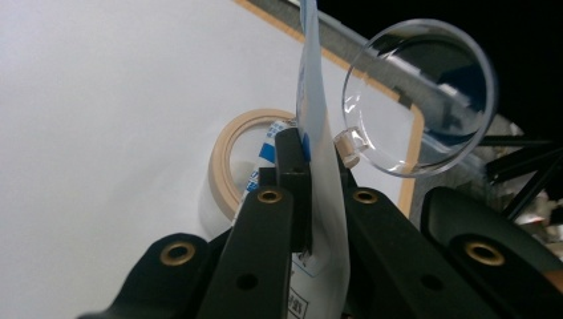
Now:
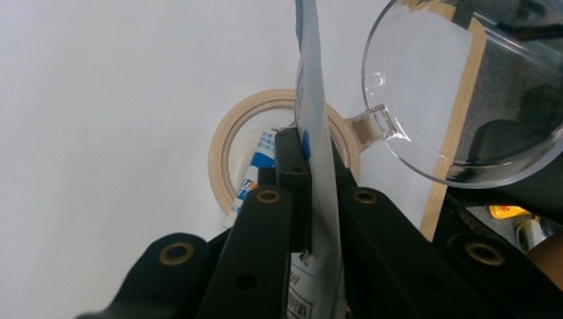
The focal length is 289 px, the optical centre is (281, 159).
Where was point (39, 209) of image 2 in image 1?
[1, 214]
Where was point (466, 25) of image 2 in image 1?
[409, 107]
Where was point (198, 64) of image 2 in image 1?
[193, 103]
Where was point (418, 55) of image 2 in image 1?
[375, 123]
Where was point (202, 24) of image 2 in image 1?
[201, 74]
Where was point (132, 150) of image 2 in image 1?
[118, 167]
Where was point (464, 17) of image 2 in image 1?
[406, 102]
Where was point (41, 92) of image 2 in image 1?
[39, 104]
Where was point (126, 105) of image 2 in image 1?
[121, 127]
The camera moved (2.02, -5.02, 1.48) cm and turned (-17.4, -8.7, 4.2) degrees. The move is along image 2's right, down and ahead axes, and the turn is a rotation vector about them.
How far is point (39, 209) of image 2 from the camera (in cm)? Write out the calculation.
Match in image 1: (1, 214)
Lens distortion: small
Without the rotation = (1, 214) rotated by (17.4, 8.7, -4.2) degrees = (81, 140)
Parallax in y = 140 − 209 = -69 px
Pixels from centre = 140 − 159 = -19 px
Depth = (focal length × move down − pixels from centre × move ahead) / parallax = (289 × (-5.02) − (-19) × 1.48) / (-69) = (-1450.78 − (-28.12)) / (-69) = -1422.66 / (-69) = 20.6 cm
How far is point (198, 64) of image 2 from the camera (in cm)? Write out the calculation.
Match in image 1: (193, 103)
Lens distortion: small
Without the rotation = (193, 103) rotated by (17.4, 8.7, -4.2) degrees = (225, 13)
Parallax in y = 13 − 64 = -51 px
Pixels from centre = 13 − 159 = -146 px
Depth = (focal length × move down − pixels from centre × move ahead) / parallax = (289 × (-5.02) − (-146) × 1.48) / (-51) = (-1450.78 − (-216.08)) / (-51) = -1234.7 / (-51) = 24.2 cm
